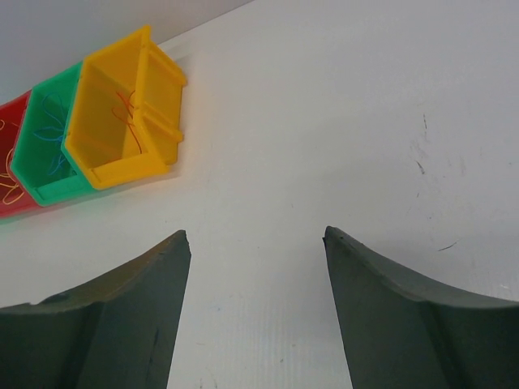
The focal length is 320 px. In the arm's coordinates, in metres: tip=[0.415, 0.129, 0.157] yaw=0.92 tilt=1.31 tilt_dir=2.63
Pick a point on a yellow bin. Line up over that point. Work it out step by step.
Yellow bin: pixel (123, 138)
Where the gripper would land: (337, 276)
Offset right in the picture ≈ -0.283 m
Offset up in the picture ≈ 0.212 m
Picture right, in the arm's axes = (cos(yaw), sin(yaw)) = (cos(0.92), sin(0.92)) = (0.606, 0.796)
Picture up, in the arm's axes = (-sin(yaw), cos(yaw)) = (-0.796, 0.606)
Move = offset right * picture right + offset up * picture up = -0.283 * (0.606, 0.796) + 0.212 * (-0.796, 0.606) = (-0.340, -0.097) m
Goal = tip + move = (0.415, 0.129) + (-0.340, -0.097) = (0.075, 0.032) m
Length of the move = sqrt((-0.340)^2 + (-0.097)^2) = 0.354 m
Lined up before moving (within 0.02 m)? 0.354 >= 0.02, so no
